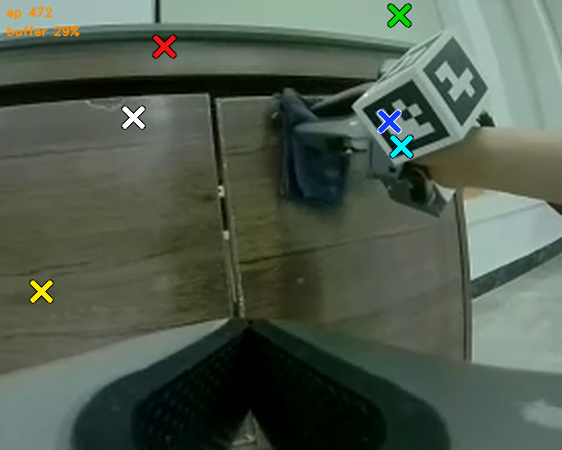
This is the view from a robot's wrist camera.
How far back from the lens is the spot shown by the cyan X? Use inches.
9.4
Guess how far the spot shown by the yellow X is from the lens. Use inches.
10.8
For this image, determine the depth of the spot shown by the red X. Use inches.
12.0
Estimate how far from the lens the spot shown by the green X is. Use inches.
51.5
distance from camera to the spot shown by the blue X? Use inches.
9.0
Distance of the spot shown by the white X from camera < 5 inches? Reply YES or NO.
NO
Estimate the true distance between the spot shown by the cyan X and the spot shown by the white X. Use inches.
10.9
